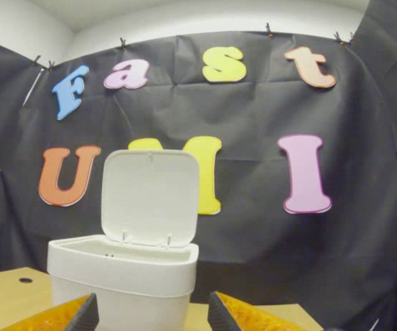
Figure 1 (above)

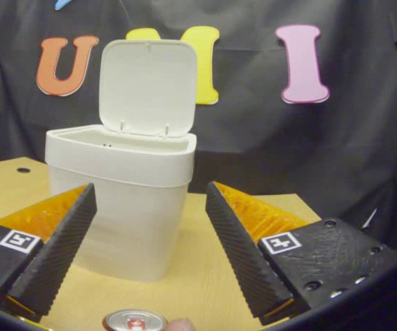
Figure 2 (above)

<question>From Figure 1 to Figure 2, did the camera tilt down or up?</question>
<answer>Down</answer>
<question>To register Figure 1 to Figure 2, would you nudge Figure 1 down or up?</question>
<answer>Up</answer>
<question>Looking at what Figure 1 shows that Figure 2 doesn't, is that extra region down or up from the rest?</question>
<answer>Up</answer>
